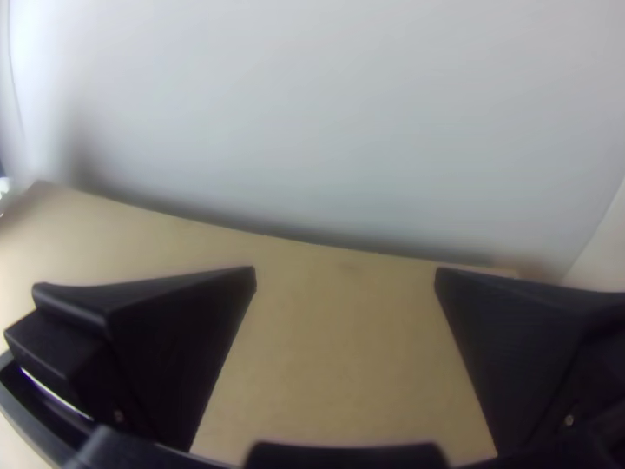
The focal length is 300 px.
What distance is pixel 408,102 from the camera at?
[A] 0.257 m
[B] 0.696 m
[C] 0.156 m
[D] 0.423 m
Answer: [D]
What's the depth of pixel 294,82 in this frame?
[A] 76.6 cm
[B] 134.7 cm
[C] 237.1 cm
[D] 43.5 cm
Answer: [D]
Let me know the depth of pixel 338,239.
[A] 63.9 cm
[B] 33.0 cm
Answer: [A]
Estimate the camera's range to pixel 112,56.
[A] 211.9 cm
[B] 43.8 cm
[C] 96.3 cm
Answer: [B]
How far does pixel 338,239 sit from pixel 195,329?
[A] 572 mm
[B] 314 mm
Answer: [A]
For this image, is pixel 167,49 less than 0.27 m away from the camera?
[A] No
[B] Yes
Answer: [A]
